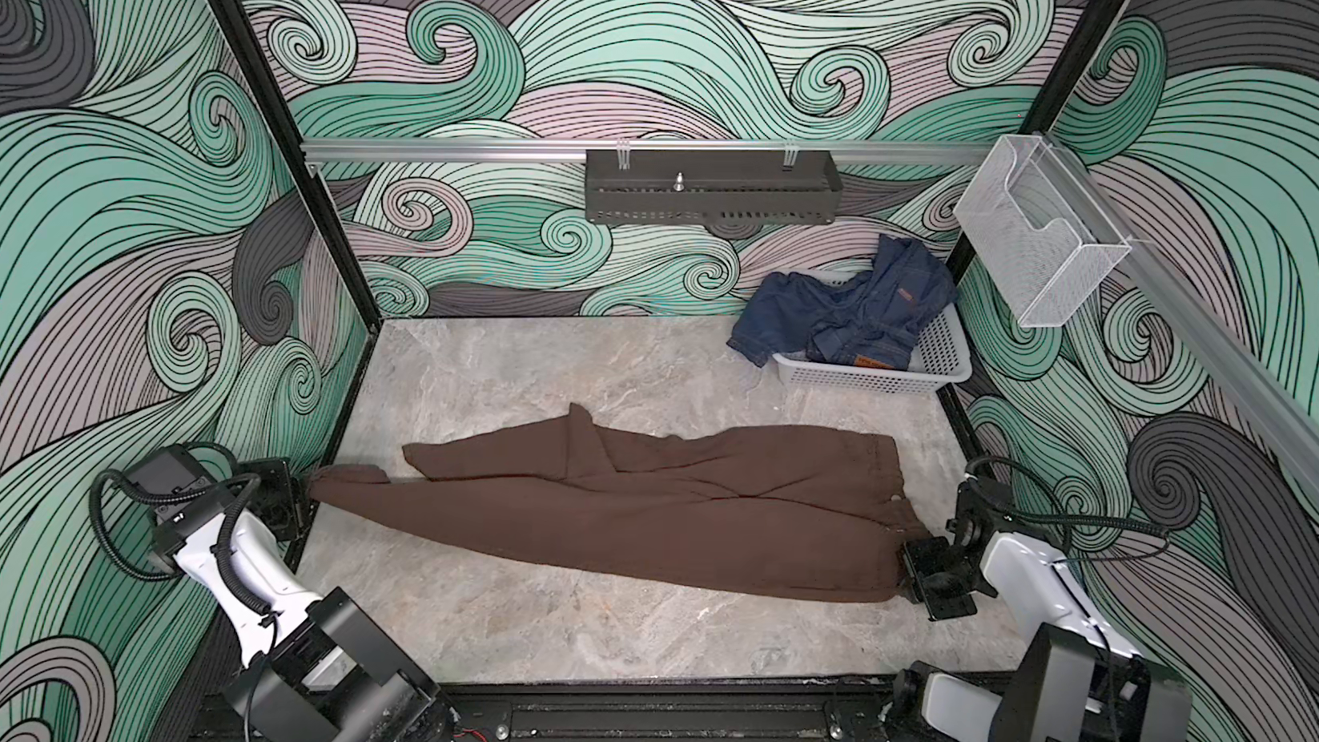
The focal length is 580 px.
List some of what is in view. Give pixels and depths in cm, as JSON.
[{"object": "white plastic laundry basket", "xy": [943, 355], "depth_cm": 110.5}, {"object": "navy blue trousers", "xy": [871, 318], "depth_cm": 116.1}, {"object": "black base rail", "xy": [488, 711], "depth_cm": 76.7}]
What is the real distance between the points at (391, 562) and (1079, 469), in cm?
105.9
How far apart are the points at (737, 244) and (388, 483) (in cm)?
78.7
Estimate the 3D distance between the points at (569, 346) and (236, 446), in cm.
60.1
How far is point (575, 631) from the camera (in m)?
0.836
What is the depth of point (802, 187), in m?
0.979
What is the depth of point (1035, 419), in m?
0.977
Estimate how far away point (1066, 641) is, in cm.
43.2
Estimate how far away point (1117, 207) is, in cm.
80.7
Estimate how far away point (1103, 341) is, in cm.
83.5
